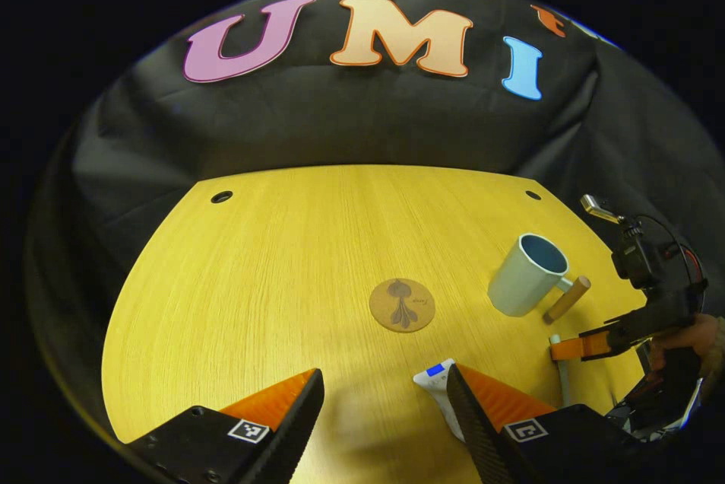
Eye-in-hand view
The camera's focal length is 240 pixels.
### Pushing the toothbrush at x=561, y=369 from its left side in the image, would it travel toward the middle or the edge of the photo?
(A) the middle (B) the edge
B

### Looking from the bottom of the picture upward, is the toothbrush at x=561, y=369 seen earlier than the cup at x=527, y=274?
(A) yes (B) no
A

